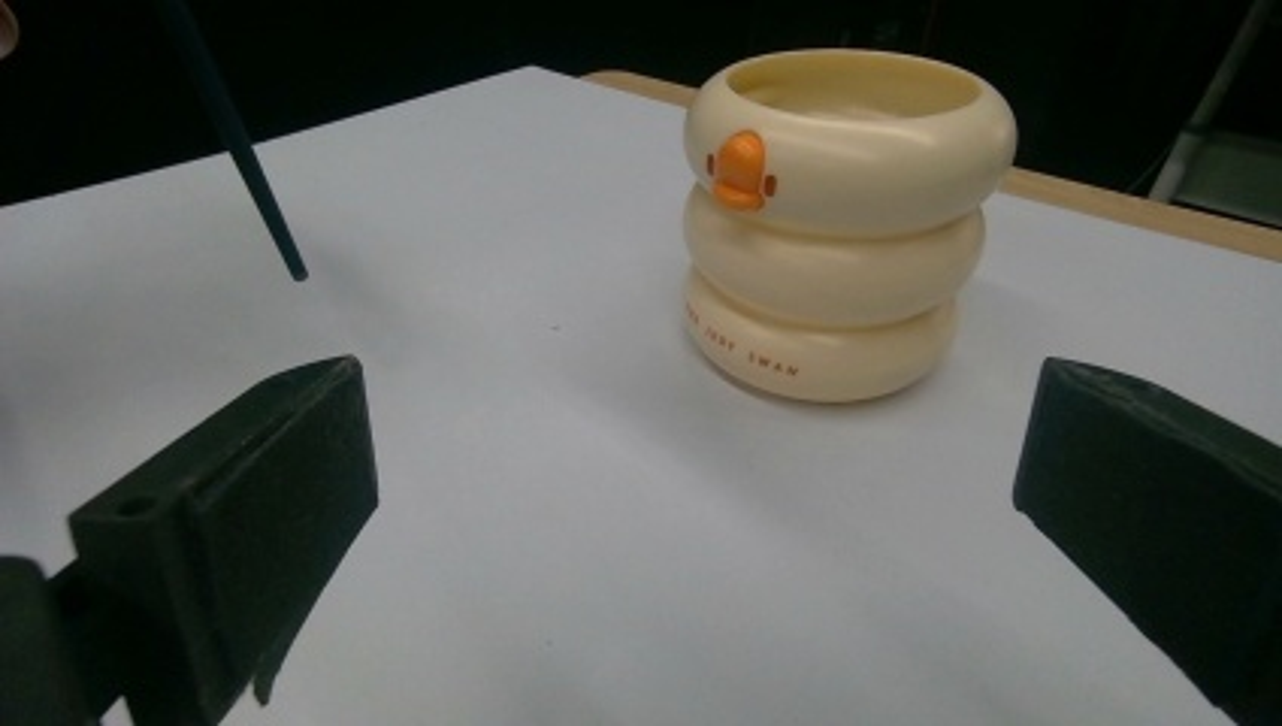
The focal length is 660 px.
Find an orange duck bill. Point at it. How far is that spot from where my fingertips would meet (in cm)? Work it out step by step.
Where the fingertips would meet: pixel (692, 401), depth ≈ 11.2 cm
Orange duck bill: pixel (742, 173), depth ≈ 18.5 cm
Ahead = object depth - fingertip depth = 18.5 - 11.2 = 7.3 cm
Right of the fingertips ≈ 2.0 cm
Down from the fingertips ≈ -6.0 cm
Total distance = sqrt(ahead^2 + right^2 + down^2) = sqrt(7.3^2 + 2.0^2 + (-6.0)^2) = 9.7 cm
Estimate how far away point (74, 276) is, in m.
0.323
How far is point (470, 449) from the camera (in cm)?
22.3
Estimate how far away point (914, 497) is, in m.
0.202
